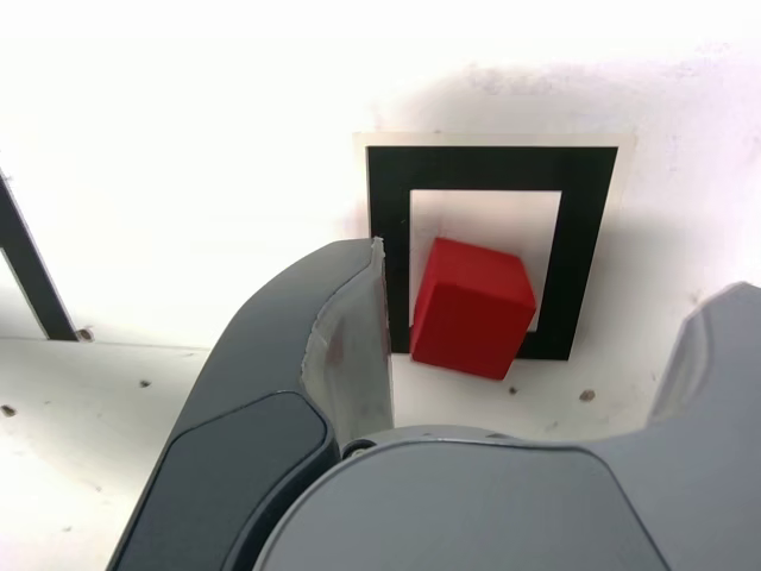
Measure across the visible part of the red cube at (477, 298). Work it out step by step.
Actual span ≈ 5.3 cm
Opposite edges: (460, 370), (489, 249)
Span in pixels = √((489 - 460)² + (370 - 249)²) = 124 px
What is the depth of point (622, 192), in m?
0.18
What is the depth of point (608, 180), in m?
0.18
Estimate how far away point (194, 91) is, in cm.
18.3
